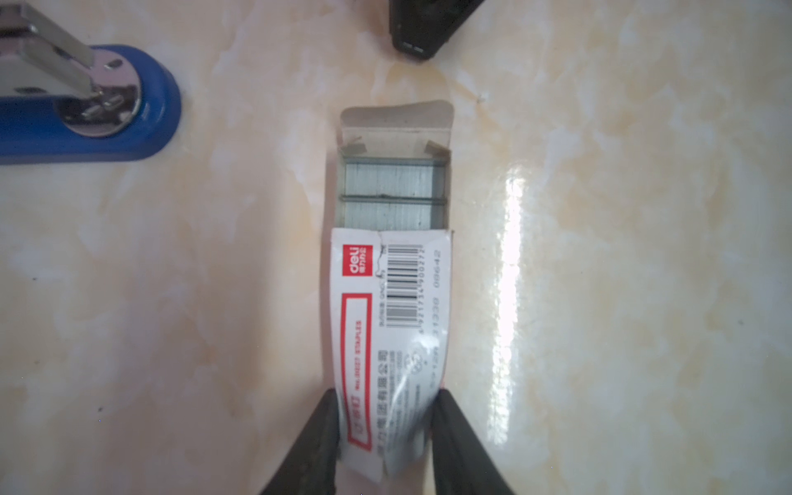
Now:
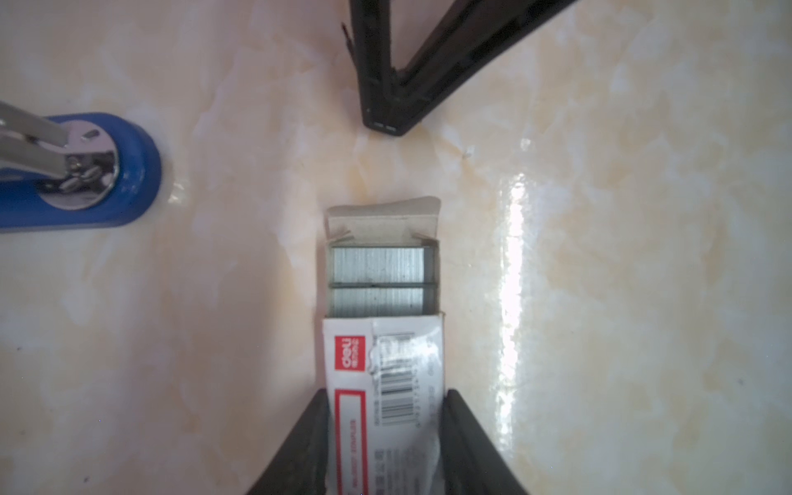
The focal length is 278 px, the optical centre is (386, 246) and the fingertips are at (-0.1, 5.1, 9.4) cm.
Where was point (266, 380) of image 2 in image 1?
[279, 314]
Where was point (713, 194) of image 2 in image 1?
[715, 143]
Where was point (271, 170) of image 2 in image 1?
[289, 109]
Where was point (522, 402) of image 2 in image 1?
[532, 339]
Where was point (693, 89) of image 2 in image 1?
[698, 43]
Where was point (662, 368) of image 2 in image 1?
[667, 308]
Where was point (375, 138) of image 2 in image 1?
[392, 80]
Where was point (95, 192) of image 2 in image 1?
[115, 124]
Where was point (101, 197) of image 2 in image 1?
[123, 126]
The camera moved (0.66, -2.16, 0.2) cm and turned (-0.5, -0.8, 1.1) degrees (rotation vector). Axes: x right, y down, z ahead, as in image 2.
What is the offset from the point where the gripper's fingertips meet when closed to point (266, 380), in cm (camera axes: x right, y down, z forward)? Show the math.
In image 1: (279, 314)
Lens distortion: small
Without the rotation = (279, 314) rotated by (0.5, 0.8, -1.1) degrees = (285, 313)
Parallax in y = 313 - 380 = -67 px
Pixels from centre = 313 - 246 = 67 px
Depth = (focal length · move down - pixels from centre · move ahead) / parallax = (278 · (-2.16) - 67 · 0.2) / (-67) = (-600.48 - 13.4) / (-67) = -613.88 / (-67) = 9.2 cm
Right of the camera ≈ -4.0 cm
Down from the camera ≈ 4.1 cm
From the fingertips = (right, down, depth) - fingertips = (-4.0, 4.1, 9.2) - (-0.1, 5.1, 9.4) = (-3.9, -1.0, -0.2) cm
Is that point where the fingertips would close? maybe
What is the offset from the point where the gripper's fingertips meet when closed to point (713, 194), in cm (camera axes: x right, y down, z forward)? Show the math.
In image 1: (715, 143)
Lens distortion: small
Without the rotation = (715, 143) rotated by (0.5, 0.8, -1.1) degrees = (724, 132)
Parallax in y = 132 - 194 = -62 px
Pixels from centre = 132 - 246 = -114 px
Depth = (focal length · move down - pixels from centre · move ahead) / parallax = (278 · (-2.16) - (-114) · 0.2) / (-62) = (-600.48 - (-22.8)) / (-62) = -577.68 / (-62) = 9.3 cm
Right of the camera = (x - centre x) · depth / focal length = (713 - 386) · 9.3 / 278 = 10.9 cm
Down from the camera = (y - centre y) · depth / focal length = (194 - 246) · 9.3 / 278 = -1.7 cm
From the fingertips = (right, down, depth) - fingertips = (10.9, -1.7, 9.3) - (-0.1, 5.1, 9.4) = (11.0, -6.8, -0.1) cm
Is that point where the fingertips would close? no
